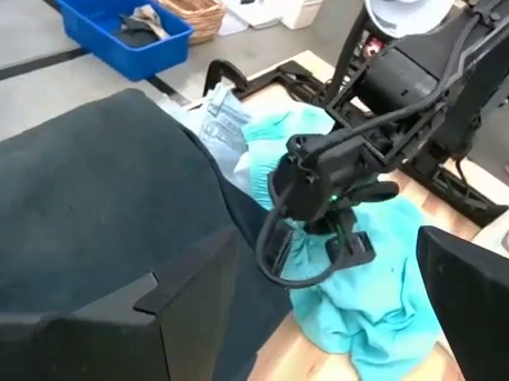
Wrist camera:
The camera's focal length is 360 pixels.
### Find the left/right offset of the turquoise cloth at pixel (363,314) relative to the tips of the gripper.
Roughly 3.3 in right.

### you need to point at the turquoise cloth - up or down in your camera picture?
Down, toward the turquoise cloth.

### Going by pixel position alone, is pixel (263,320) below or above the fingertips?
Pixel (263,320) appears below the fingertips in the photo.

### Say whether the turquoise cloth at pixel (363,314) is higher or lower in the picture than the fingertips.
The turquoise cloth at pixel (363,314) is lower in the picture.

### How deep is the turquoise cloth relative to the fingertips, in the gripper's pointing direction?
Roughly 11.4 in ahead of the tips.

